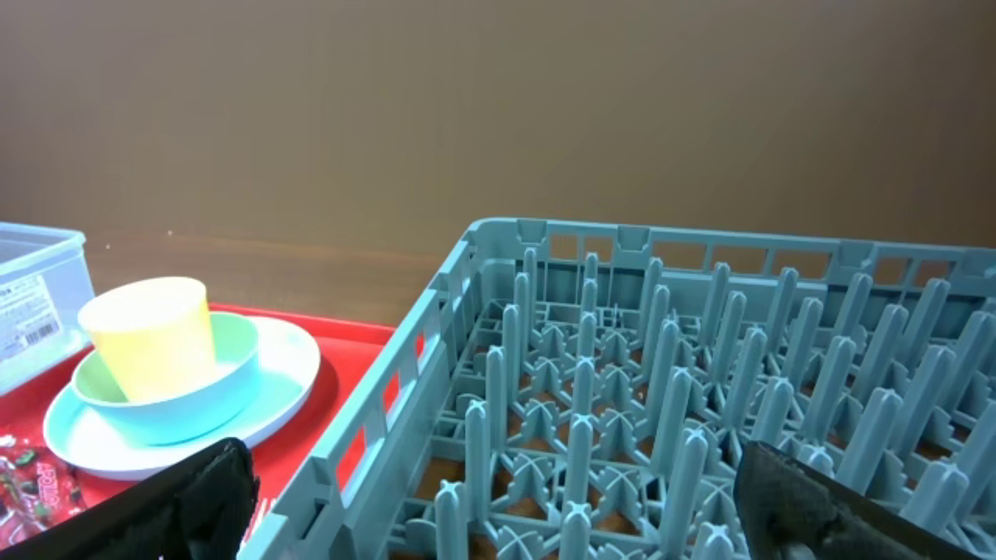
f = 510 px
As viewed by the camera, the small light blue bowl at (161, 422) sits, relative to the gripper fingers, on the left.
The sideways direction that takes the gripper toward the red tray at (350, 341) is left.
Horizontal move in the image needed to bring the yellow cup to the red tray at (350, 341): right.
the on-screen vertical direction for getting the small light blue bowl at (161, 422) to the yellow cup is up
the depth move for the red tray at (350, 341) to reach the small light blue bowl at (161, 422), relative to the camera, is closer
